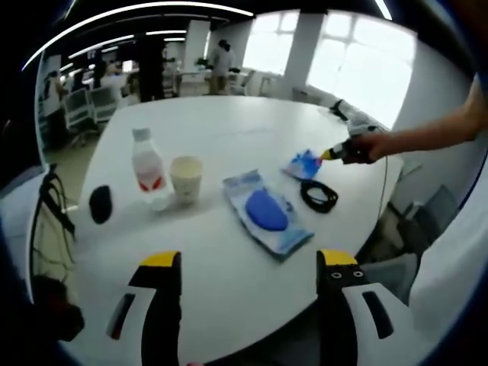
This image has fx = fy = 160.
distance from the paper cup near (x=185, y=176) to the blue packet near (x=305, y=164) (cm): 38.2
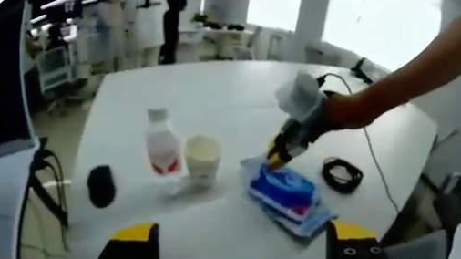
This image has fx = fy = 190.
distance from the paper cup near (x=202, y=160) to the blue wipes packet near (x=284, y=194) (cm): 16.4
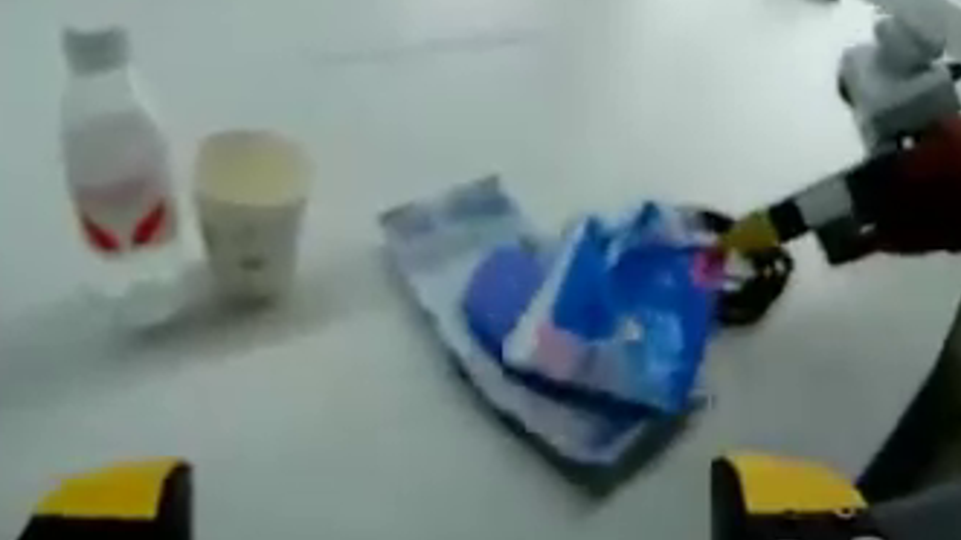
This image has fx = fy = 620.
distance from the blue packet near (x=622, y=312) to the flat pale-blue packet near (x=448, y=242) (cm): 12.2
